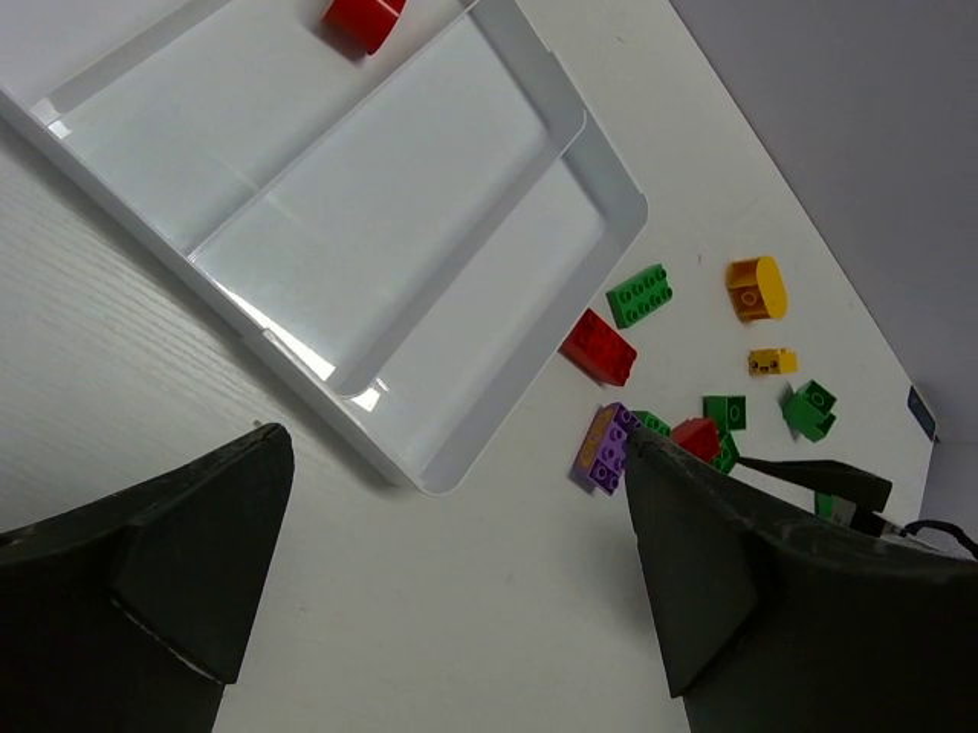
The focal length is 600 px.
### If I slice the image with a vertical cut through the gripper, which piece, left or right, would not contain the purple lego at (599, 464)? Answer in JSON.
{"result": "left"}

### From the camera's view, is it false that the purple lego at (599, 464) is to the right of the gripper? Answer in JSON.
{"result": "no"}

